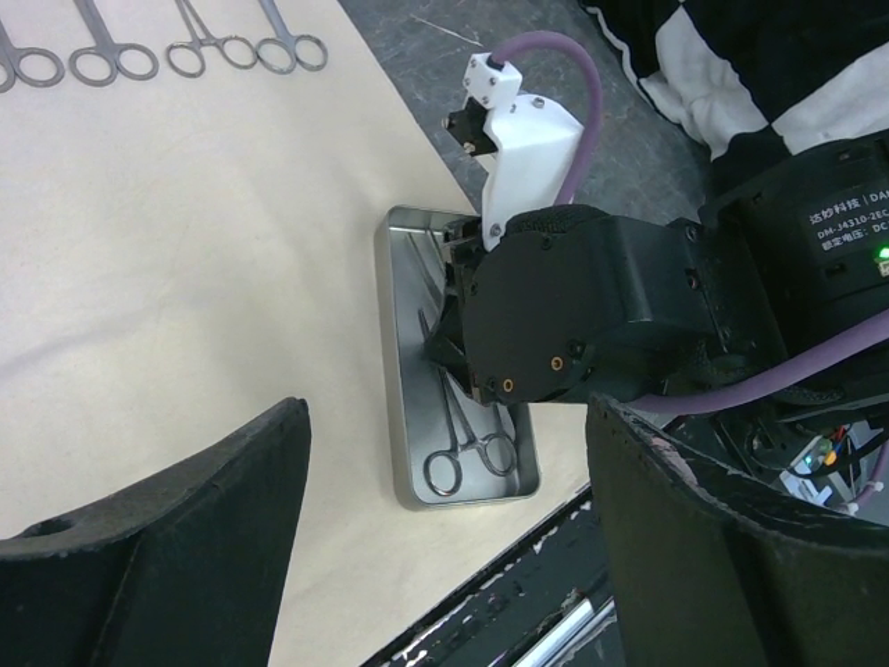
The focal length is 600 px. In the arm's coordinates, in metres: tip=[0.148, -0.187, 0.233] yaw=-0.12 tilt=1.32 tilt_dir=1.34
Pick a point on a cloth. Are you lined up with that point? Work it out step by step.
Cloth: at (114, 235)
Where the gripper would land, going straight down: (294, 516)
Offset right in the image: about -0.121 m
Offset up in the image: about 0.154 m
Image right, in the arm's axes = (cos(yaw), sin(yaw)) = (cos(-0.12), sin(-0.12)) = (0.993, -0.120)
Image up, in the arm's axes = (-sin(yaw), cos(yaw)) = (0.120, 0.993)
Move = offset right * image right + offset up * image up = -0.121 * (0.993, -0.120) + 0.154 * (0.120, 0.993) = (-0.102, 0.167) m
New position = tip + move = (0.148, -0.187) + (-0.102, 0.167) = (0.046, -0.020) m
Distance to move = sqrt((-0.102)^2 + 0.167^2) = 0.196 m
Lined up (within 0.02 m)? 0.196 >= 0.02, so no
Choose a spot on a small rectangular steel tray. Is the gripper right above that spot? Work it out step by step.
Small rectangular steel tray: at (413, 225)
Where the gripper would land, going straight down: (294, 516)
Offset right in the image: about 0.063 m
Offset up in the image: about 0.206 m
Image right, in the arm's axes = (cos(yaw), sin(yaw)) = (cos(-0.12), sin(-0.12)) = (0.993, -0.120)
Image up, in the arm's axes = (-sin(yaw), cos(yaw)) = (0.120, 0.993)
Move = offset right * image right + offset up * image up = 0.063 * (0.993, -0.120) + 0.206 * (0.120, 0.993) = (0.087, 0.197) m
New position = tip + move = (0.148, -0.187) + (0.087, 0.197) = (0.235, 0.010) m
Distance to move = sqrt(0.087^2 + 0.197^2) = 0.215 m
Lined up (within 0.02 m)? 0.215 >= 0.02, so no
